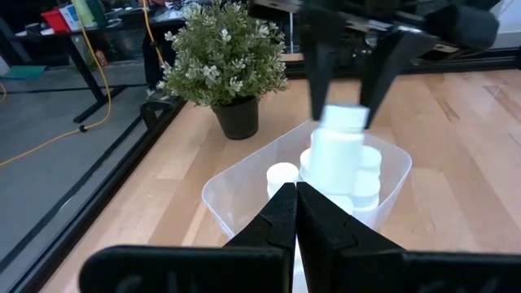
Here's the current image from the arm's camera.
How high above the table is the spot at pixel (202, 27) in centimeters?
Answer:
It's 19.5 centimetres up.
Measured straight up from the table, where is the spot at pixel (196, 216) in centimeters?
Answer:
It's 0.0 centimetres up.
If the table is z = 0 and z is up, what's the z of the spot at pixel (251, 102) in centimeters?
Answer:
Its height is 7.4 centimetres.
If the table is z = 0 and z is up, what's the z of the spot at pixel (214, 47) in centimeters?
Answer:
Its height is 17.3 centimetres.
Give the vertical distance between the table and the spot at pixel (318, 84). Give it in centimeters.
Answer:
Its height is 18.2 centimetres.
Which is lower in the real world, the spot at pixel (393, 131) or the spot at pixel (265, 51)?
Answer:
The spot at pixel (393, 131) is lower.
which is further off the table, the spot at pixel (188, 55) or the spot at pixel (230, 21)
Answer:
It's the spot at pixel (230, 21).
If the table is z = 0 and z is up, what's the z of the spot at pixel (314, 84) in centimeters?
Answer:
It's 18.2 centimetres up.
